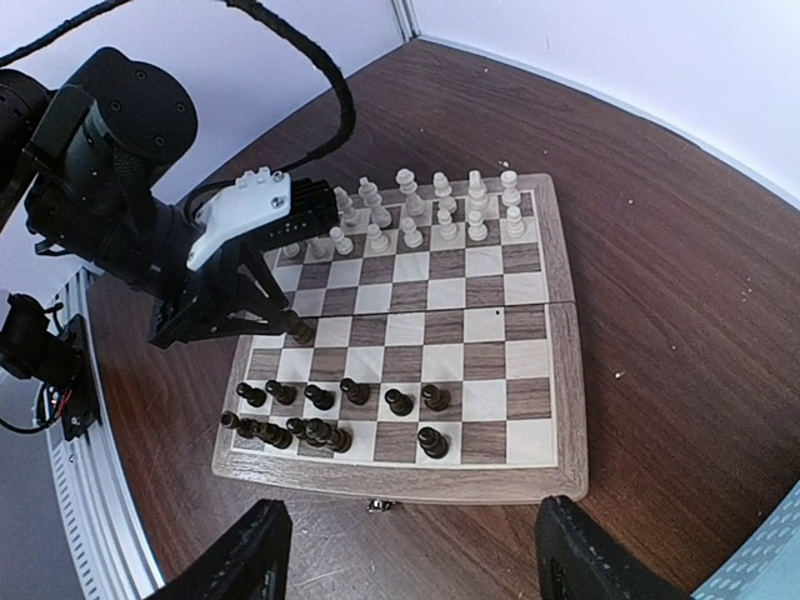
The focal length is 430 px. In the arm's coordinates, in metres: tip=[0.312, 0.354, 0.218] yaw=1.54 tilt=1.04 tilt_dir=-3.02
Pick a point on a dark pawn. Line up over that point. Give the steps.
Dark pawn: pixel (434, 444)
Going straight down, the gripper lands at: (487, 540)
Error right in the image ≈ -0.025 m
Error up in the image ≈ 0.061 m
Image right, in the arm's axes = (cos(yaw), sin(yaw)) = (cos(1.54), sin(1.54)) = (0.031, 1.000)
Image up, in the arm's axes = (-sin(yaw), cos(yaw)) = (-1.000, 0.031)
Move = error right × image right + error up × image up = -0.025 × (0.031, 1.000) + 0.061 × (-1.000, 0.031) = (-0.062, -0.023) m
Target = tip + move = (0.312, 0.354) + (-0.062, -0.023) = (0.250, 0.331) m
Length of the move = √((-0.062)² + (-0.023)²) = 0.066 m
Already lined up (within 0.02 m)? 0.066 ≥ 0.02, so no
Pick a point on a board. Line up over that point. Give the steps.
Board: pixel (465, 315)
Going straight down, the gripper lands at: (487, 540)
Error right in the image ≈ 0.000 m
Error up in the image ≈ 0.163 m
Image right, in the arm's axes = (cos(yaw), sin(yaw)) = (cos(1.54), sin(1.54)) = (0.031, 1.000)
Image up, in the arm's axes = (-sin(yaw), cos(yaw)) = (-1.000, 0.031)
Move = error right × image right + error up × image up = 0.000 × (0.031, 1.000) + 0.163 × (-1.000, 0.031) = (-0.163, 0.005) m
Target = tip + move = (0.312, 0.354) + (-0.163, 0.005) = (0.149, 0.359) m
Length of the move = √((-0.163)² + 0.005²) = 0.163 m
Already lined up (within 0.02 m)? 0.163 ≥ 0.02, so no
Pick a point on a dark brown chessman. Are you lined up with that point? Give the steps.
Dark brown chessman: pixel (284, 394)
Going straight down, the gripper lands at: (487, 540)
Error right in the image ≈ -0.142 m
Error up in the image ≈ 0.110 m
Image right, in the arm's axes = (cos(yaw), sin(yaw)) = (cos(1.54), sin(1.54)) = (0.031, 1.000)
Image up, in the arm's axes = (-sin(yaw), cos(yaw)) = (-1.000, 0.031)
Move = error right × image right + error up × image up = -0.142 × (0.031, 1.000) + 0.110 × (-1.000, 0.031) = (-0.114, -0.139) m
Target = tip + move = (0.312, 0.354) + (-0.114, -0.139) = (0.198, 0.215) m
Length of the move = √((-0.114)² + (-0.139)²) = 0.180 m
Lined up (within 0.02 m)? 0.180 ≥ 0.02, so no
